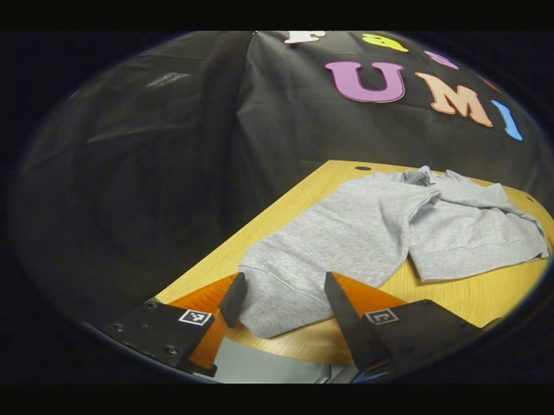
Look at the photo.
Q: How far back is point (261, 123) relative to point (170, 178), as seen by the camera?
a) 11 inches b) 22 inches
A: a) 11 inches
Q: Range to the grey sweatshirt near (380, 230)?
a) 4 inches b) 2 inches c) 1 inch d) 8 inches
A: d) 8 inches
Q: Okay, point (311, 254) versus point (175, 243): which one's closer to the camera?
a) point (175, 243) b) point (311, 254)
A: b) point (311, 254)
Q: Guess how far point (238, 122) is from the lens.
a) 27 inches b) 45 inches c) 16 inches
A: a) 27 inches
Q: Guess how far point (131, 234) is from the lens.
a) 3 inches b) 14 inches c) 7 inches
A: b) 14 inches
